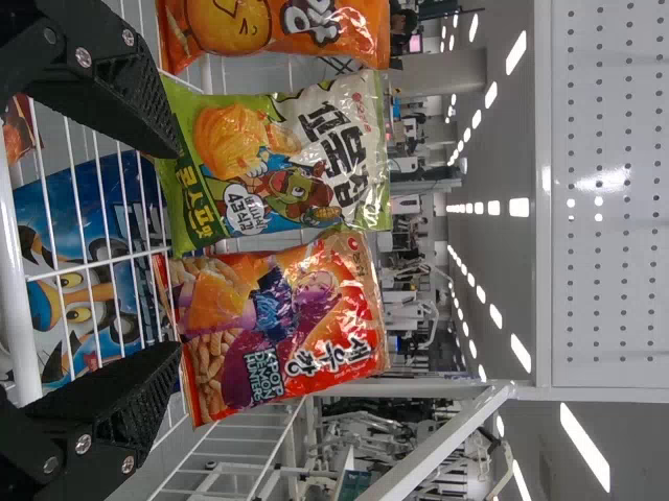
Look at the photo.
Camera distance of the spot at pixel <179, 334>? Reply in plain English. Approximately 15.2 inches.
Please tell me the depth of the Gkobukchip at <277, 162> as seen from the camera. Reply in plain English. Around 14.4 inches.
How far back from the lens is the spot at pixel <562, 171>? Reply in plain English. About 15.5 inches from the camera.
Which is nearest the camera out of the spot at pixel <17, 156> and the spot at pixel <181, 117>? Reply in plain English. That's the spot at pixel <181, 117>.
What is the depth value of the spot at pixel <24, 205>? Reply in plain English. The spot at pixel <24, 205> sits about 16.5 inches away.
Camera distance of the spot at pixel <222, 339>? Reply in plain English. Around 15.1 inches.
